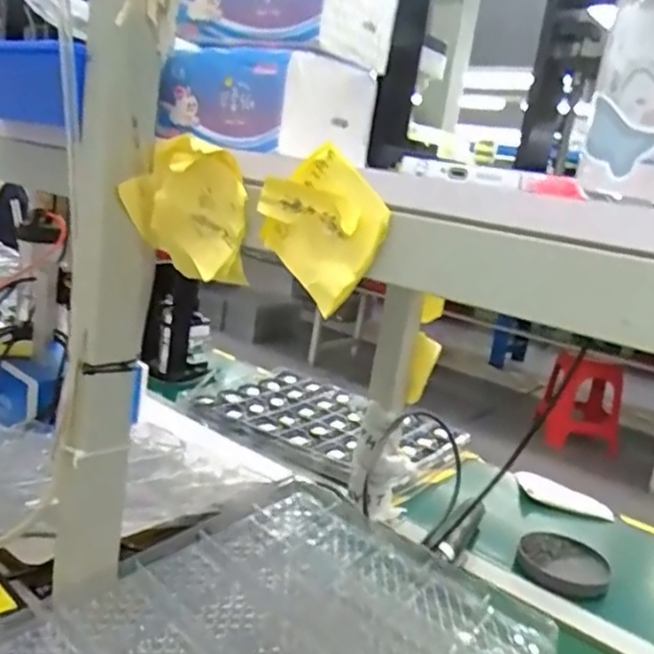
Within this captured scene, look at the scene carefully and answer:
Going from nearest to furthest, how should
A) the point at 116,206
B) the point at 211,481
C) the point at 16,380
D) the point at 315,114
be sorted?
the point at 315,114 → the point at 116,206 → the point at 211,481 → the point at 16,380

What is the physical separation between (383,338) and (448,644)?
0.382 m

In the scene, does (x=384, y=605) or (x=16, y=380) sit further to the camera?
(x=16, y=380)

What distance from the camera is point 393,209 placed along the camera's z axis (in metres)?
0.370

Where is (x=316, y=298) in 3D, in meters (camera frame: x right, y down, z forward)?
(-0.006, -0.017, 0.400)

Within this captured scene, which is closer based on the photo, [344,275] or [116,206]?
[344,275]

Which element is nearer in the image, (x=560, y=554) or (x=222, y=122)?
(x=222, y=122)

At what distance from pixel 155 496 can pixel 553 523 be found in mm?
621

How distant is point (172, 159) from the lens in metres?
0.451

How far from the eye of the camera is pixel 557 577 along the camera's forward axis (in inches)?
32.67

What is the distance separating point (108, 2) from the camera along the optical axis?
0.459m

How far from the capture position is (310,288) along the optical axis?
409 mm

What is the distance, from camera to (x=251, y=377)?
1.305 meters

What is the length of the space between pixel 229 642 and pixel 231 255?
301 mm

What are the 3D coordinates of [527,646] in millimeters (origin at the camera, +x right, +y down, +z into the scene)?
(164, 261, 553)

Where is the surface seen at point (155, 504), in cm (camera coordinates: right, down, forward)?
(-18.6, 19.2, 73.0)

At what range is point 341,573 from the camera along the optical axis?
0.627m

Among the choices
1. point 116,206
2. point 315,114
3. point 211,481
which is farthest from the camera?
point 211,481

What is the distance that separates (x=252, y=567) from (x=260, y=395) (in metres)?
0.643

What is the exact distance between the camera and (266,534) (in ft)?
2.167

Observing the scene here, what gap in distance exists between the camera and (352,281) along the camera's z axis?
386 mm

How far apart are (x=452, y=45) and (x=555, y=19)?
0.246 meters

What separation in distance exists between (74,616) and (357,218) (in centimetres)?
37.9
